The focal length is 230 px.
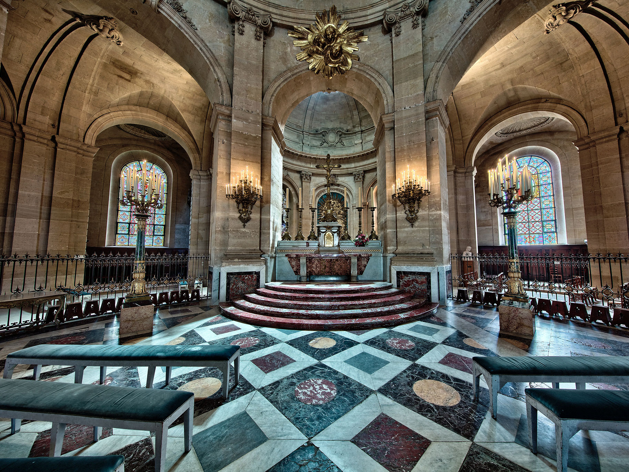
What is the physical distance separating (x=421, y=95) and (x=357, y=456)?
24.6 ft

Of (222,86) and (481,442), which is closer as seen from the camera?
(481,442)

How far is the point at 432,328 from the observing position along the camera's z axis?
391 centimetres

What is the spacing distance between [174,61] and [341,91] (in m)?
6.01

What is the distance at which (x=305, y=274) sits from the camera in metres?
6.74

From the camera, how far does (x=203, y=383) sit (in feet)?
8.24

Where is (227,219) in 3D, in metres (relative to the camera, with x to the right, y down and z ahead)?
(-2.26, -0.44, 6.24)

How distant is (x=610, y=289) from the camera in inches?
226

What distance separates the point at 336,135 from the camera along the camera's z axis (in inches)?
553

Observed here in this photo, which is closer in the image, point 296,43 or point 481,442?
point 481,442

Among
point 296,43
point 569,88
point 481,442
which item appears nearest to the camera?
point 481,442

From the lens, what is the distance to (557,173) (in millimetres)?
11149

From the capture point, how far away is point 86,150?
831 cm

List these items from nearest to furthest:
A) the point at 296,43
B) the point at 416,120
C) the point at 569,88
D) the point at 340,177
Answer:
the point at 296,43 < the point at 416,120 < the point at 569,88 < the point at 340,177

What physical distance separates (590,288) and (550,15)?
769 cm

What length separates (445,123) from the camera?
660 cm

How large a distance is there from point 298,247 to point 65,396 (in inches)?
244

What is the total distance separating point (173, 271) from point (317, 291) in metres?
10.4

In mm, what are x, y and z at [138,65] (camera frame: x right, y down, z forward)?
(-6114, -5999, 8407)

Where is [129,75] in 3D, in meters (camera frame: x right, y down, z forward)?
(-6.58, -5.79, 8.64)

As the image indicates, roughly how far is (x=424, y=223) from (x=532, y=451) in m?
4.92

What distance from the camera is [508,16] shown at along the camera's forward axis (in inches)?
212
